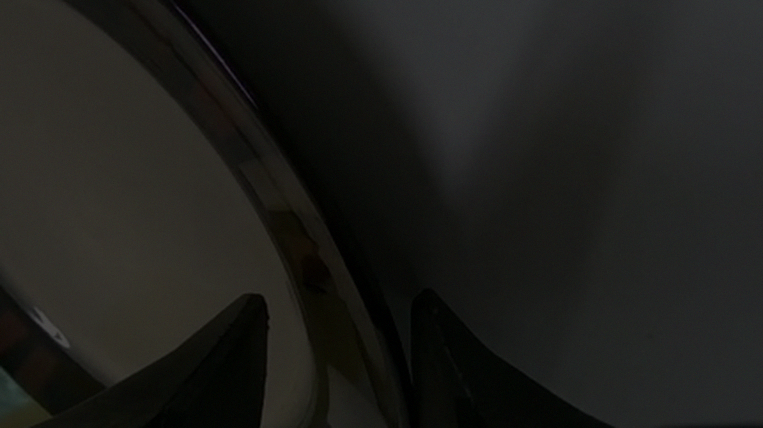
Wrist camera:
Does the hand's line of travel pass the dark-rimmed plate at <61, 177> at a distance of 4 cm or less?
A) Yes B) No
B) No
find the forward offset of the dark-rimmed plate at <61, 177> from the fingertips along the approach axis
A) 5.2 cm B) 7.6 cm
A) 5.2 cm
